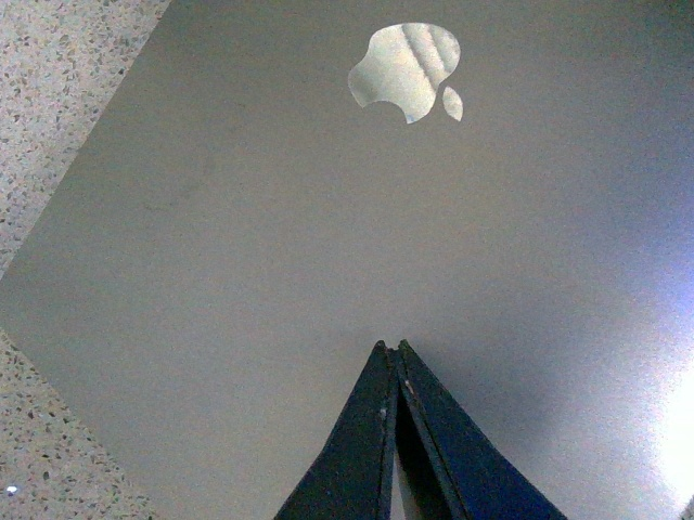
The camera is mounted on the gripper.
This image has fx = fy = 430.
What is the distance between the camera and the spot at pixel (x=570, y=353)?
10.2 centimeters
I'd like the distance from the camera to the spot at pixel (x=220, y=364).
13.2 centimeters
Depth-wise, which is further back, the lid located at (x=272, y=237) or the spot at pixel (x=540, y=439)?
the lid located at (x=272, y=237)
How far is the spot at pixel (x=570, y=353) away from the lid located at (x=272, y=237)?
8.6 centimeters
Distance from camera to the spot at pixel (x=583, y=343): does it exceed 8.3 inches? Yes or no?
no
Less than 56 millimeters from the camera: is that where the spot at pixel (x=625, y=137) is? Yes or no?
no
